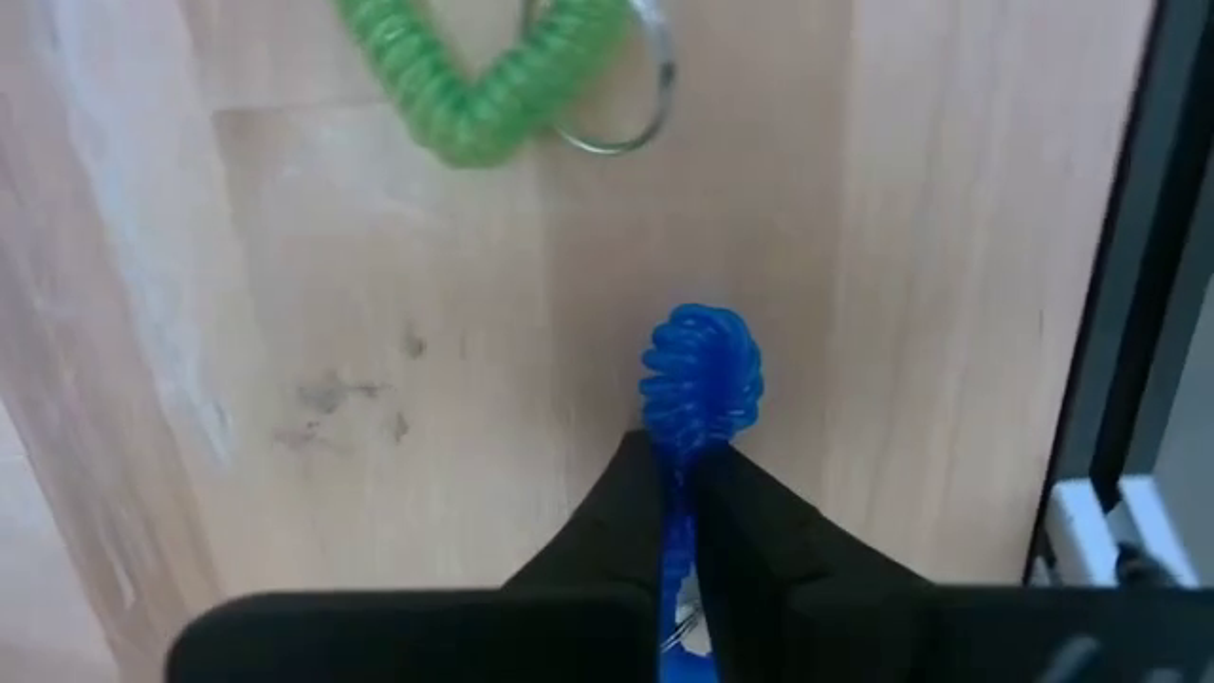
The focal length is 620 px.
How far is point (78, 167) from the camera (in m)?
0.09
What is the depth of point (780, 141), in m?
0.10
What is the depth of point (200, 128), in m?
0.09
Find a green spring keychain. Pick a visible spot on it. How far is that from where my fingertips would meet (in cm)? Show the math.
Where the fingertips would meet: pixel (669, 454), depth: about 11.0 cm
Green spring keychain: pixel (475, 120), depth: about 8.8 cm
Forward = object depth - fingertip depth = 8.8 - 11.0 = -2.2 cm
Right of the fingertips: about -3.0 cm
Down from the fingertips: about -5.2 cm
Straight-line distance = sqrt(forward^2 + right^2 + down^2) = sqrt((-2.2)^2 + (-3.0)^2 + (-5.2)^2) = 6.4 cm
